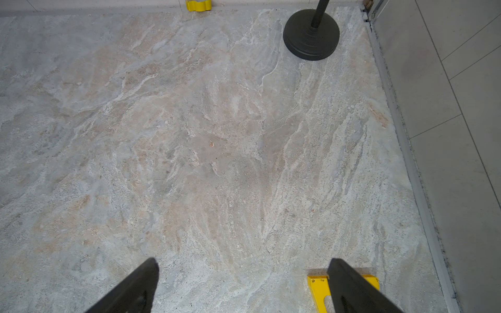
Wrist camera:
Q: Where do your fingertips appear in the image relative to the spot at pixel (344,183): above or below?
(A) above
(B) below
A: (B)
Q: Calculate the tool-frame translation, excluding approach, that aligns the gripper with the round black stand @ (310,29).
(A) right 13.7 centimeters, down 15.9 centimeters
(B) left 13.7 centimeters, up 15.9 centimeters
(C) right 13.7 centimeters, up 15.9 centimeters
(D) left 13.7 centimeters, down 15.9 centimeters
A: (C)
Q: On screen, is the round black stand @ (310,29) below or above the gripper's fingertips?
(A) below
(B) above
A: (B)
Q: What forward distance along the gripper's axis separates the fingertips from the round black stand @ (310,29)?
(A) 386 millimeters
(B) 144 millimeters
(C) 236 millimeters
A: (A)
